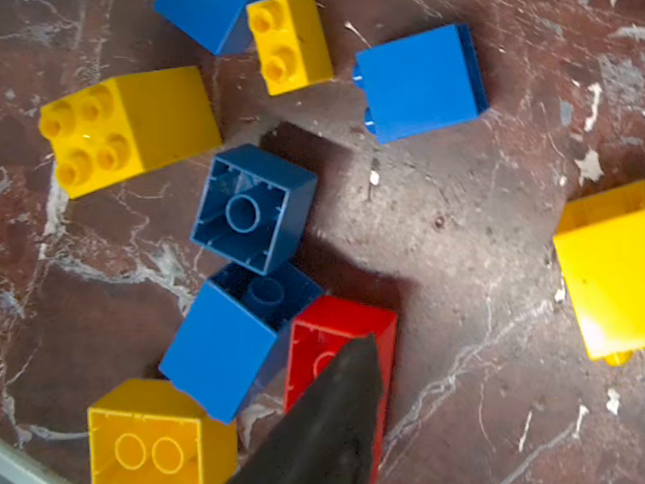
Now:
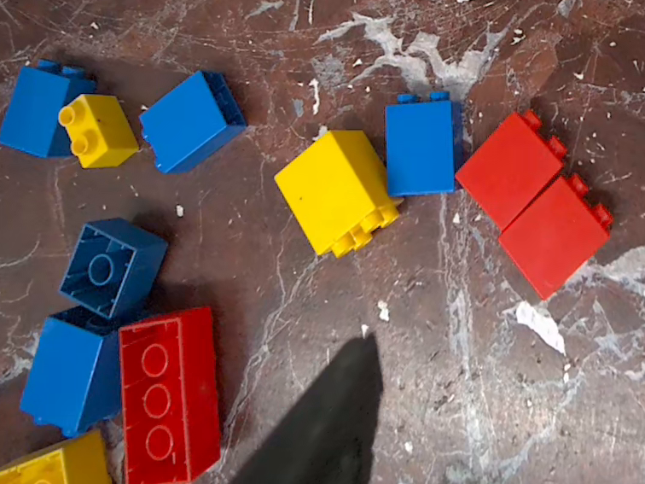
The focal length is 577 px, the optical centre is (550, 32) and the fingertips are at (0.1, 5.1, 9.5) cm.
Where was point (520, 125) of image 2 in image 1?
out of view
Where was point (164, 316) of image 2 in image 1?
[345, 313]
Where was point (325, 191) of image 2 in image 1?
[622, 283]
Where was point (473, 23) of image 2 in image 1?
out of view
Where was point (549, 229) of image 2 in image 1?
out of view
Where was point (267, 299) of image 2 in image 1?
[464, 326]
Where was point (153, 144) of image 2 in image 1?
[369, 98]
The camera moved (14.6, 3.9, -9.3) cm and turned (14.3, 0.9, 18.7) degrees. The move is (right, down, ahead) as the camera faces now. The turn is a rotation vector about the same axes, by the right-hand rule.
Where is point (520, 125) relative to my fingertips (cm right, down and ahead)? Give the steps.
Match in image 1: out of view, so can't triangulate
Depth: about 25.7 cm
Right of the camera: about -1.3 cm
Down from the camera: about 3.8 cm
From the fingertips = (right, down, depth) - fingertips = (-1.3, 3.8, 25.7) - (0.1, 5.1, 9.5) = (-1.4, -1.3, 16.2) cm
Would closing now pinch that exact spot? no
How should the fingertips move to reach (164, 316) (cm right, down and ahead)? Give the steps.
Match in image 1: (345, 313)
Lens distortion: small
Without the rotation = (345, 313) rotated by (-14.3, -0.9, -18.7) degrees = (442, 589)
Parallax in x = 442 - 164 = 278 px
Pixels from centre = 442 - 550 = -108 px
Depth = (focal length * move right - pixels from centre * move ahead) / parallax = (577 * 14.6 - (-108) * (-9.3)) / 278 = (8424.2 - 1004.4) / 278 = 7419.8 / 278 = 26.7 cm
Right of the camera: about -17.9 cm
Down from the camera: about 12.3 cm
From the fingertips = (right, down, depth) - fingertips = (-17.9, 12.3, 26.7) - (0.1, 5.1, 9.5) = (-18.0, 7.2, 17.2) cm
Would closing now pinch that exact spot? no
